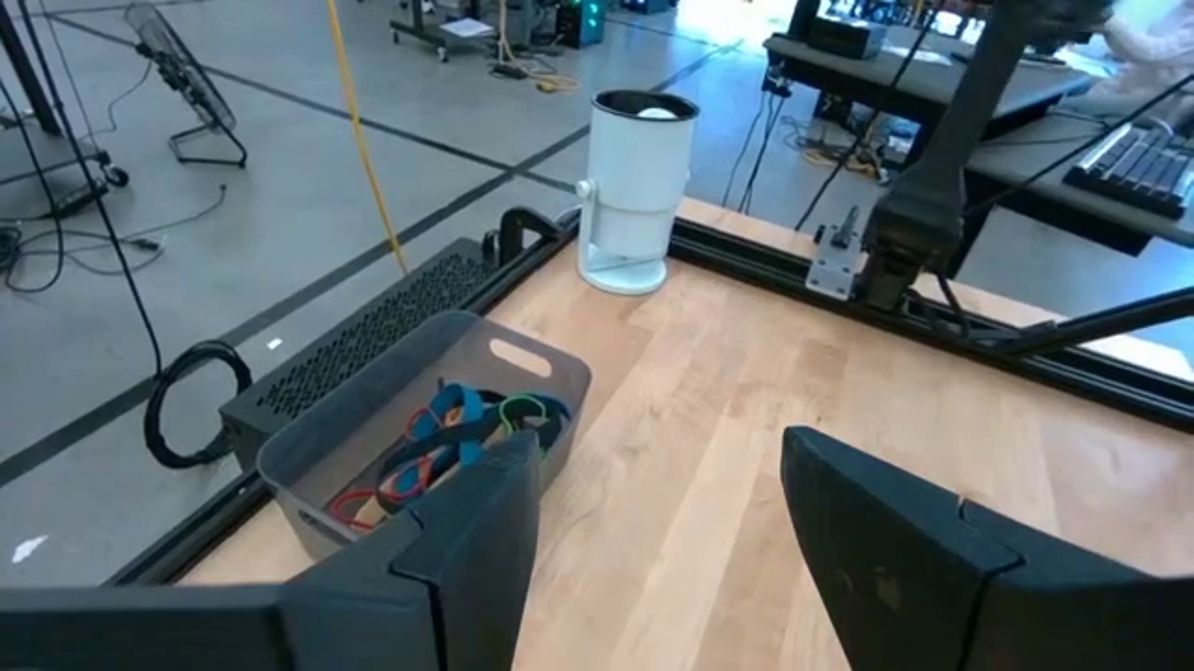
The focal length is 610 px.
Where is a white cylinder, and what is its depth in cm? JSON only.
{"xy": [635, 196], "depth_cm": 60.2}
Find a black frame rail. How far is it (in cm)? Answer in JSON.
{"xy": [1064, 368], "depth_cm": 63.6}
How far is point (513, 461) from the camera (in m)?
0.09
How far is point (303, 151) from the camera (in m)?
2.79
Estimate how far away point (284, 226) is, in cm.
227.8
